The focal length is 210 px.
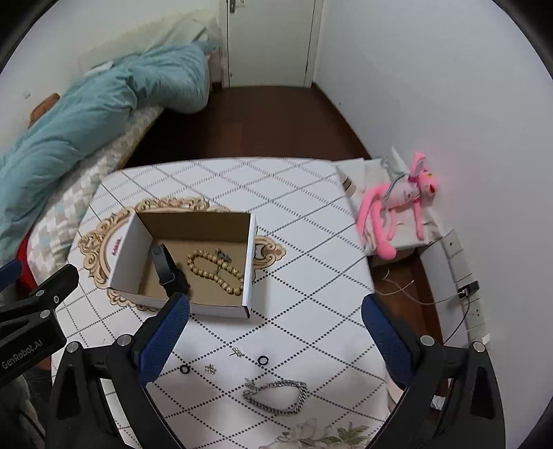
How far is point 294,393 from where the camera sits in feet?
0.699

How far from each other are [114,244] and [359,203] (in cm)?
73.1

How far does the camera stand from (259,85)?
6.050ft

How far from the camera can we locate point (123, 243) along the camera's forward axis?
0.764 feet

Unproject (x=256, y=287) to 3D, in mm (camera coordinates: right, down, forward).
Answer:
(-25, 73, 290)

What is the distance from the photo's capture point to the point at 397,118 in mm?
756

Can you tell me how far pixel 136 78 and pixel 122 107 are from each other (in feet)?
0.539

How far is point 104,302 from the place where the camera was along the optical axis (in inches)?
9.84

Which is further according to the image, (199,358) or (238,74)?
(238,74)

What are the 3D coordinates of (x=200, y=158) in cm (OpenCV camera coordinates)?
(-43.1, -44.2, 112.3)

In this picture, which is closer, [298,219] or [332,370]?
[332,370]

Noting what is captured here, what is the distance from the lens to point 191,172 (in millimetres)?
410

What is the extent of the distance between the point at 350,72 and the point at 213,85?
56.19 inches

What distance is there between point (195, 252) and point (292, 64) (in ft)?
7.282

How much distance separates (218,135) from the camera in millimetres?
1250

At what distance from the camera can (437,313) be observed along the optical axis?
2.001ft

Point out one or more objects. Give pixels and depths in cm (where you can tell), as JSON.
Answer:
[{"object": "silver chain bracelet", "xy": [276, 397]}, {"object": "pink plush toy", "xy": [397, 204], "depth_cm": 69.4}, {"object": "wooden bead bracelet", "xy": [214, 271]}, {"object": "open cardboard box", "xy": [120, 251], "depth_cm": 22.6}, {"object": "power strip", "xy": [466, 287]}, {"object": "black watch", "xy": [168, 270], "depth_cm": 24.1}]

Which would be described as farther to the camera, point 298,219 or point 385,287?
point 385,287
